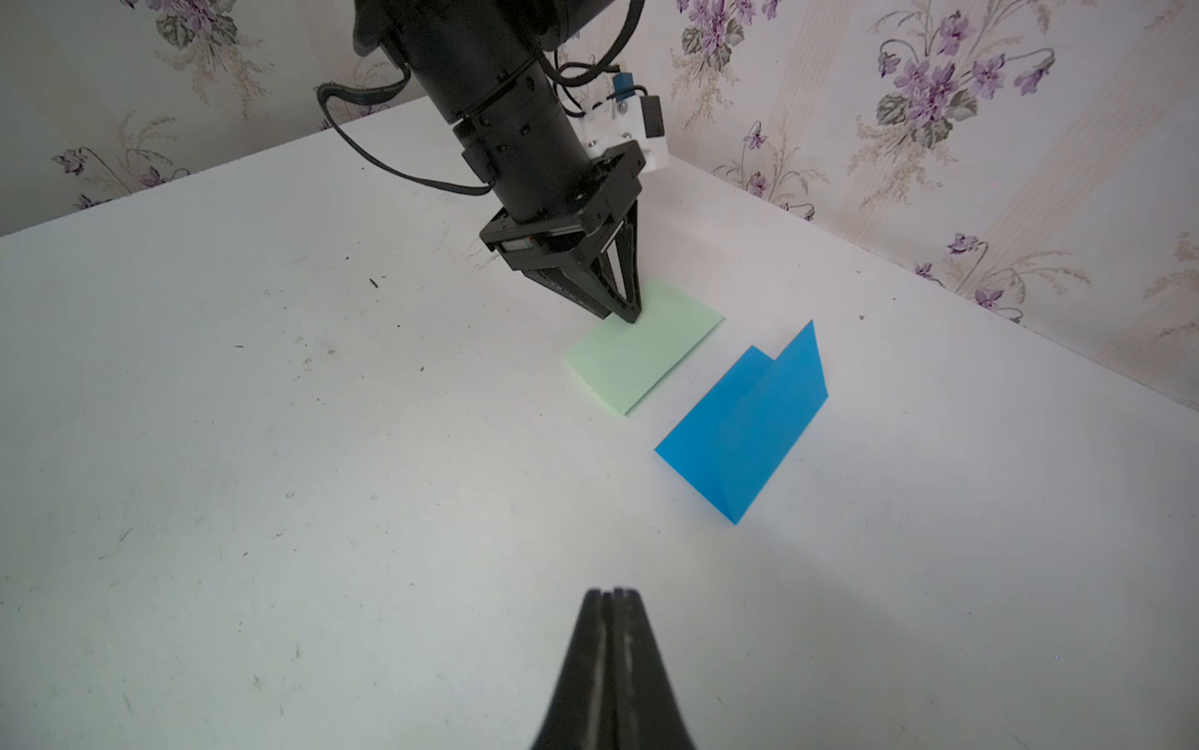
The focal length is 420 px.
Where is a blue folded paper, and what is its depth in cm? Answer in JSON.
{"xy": [747, 429], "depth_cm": 24.1}
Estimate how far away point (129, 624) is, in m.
0.193
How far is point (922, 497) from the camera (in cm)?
25.4
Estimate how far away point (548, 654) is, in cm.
19.5
